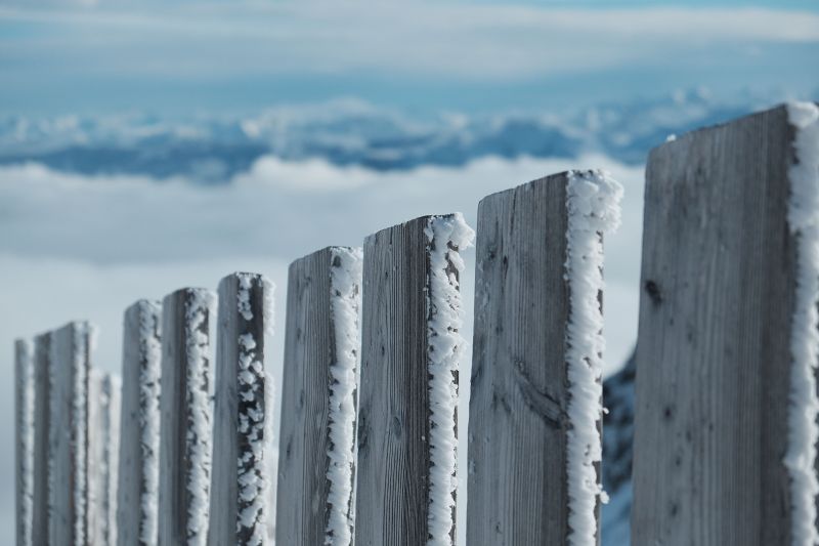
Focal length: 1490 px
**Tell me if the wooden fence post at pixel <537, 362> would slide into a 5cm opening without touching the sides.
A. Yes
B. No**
B

